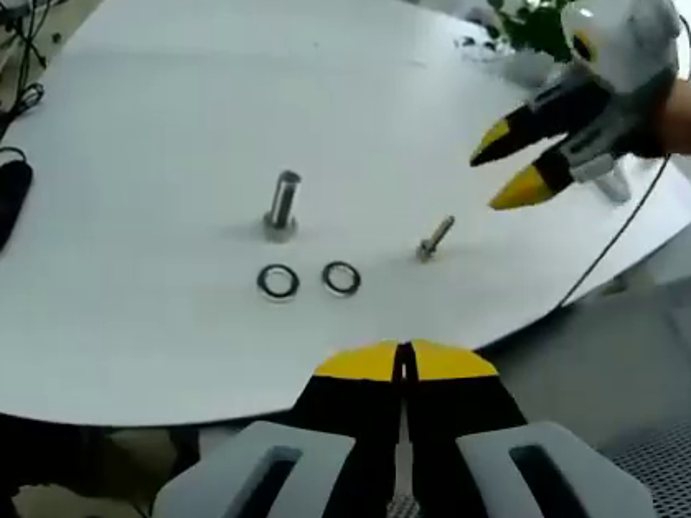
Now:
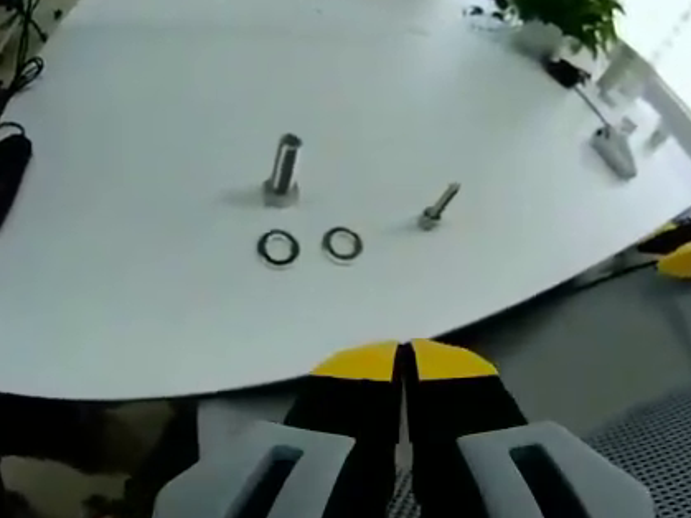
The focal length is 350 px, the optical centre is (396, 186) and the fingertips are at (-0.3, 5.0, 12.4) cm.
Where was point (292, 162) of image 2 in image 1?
[291, 197]
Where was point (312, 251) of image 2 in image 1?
[311, 284]
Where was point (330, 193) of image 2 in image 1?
[329, 227]
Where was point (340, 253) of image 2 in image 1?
[339, 286]
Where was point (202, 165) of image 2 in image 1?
[201, 198]
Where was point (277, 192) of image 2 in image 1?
[276, 226]
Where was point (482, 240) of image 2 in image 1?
[478, 270]
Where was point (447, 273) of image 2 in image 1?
[445, 303]
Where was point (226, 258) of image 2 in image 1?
[225, 290]
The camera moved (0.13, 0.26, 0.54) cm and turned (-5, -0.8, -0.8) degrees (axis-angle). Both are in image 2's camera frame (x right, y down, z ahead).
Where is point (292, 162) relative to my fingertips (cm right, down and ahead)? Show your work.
Match in image 1: (291, 197)
Lens distortion: small
Corrected for the turn = (291, 197) rotated by (5, 0.8, 0.8) degrees = (296, 165)
Parallax in x = 296 - 292 = 4 px, too small to triangulate
Estimated depth ≈ 27.7 cm
Right of the camera ≈ -8.5 cm
Down from the camera ≈ -2.0 cm
From the fingertips = (right, down, depth) - fingertips = (-8.5, -2.0, 27.7) - (-0.3, 5.0, 12.4) = (-8.2, -7.0, 15.3) cm
If I closed now, would that point be between the fingertips? no
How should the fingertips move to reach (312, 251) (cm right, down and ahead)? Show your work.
Match in image 1: (311, 284)
Lens distortion: small
Corrected for the turn = (311, 284) rotated by (5, 0.8, 0.8) degrees = (317, 250)
Parallax in x = 317 - 312 = 5 px, too small to triangulate
Estimated depth ≈ 28.7 cm
Right of the camera ≈ -7.1 cm
Down from the camera ≈ 5.5 cm
From the fingertips = (right, down, depth) - fingertips = (-7.1, 5.5, 28.7) - (-0.3, 5.0, 12.4) = (-6.8, 0.5, 16.3) cm
If I closed now, would that point be between the fingertips? no
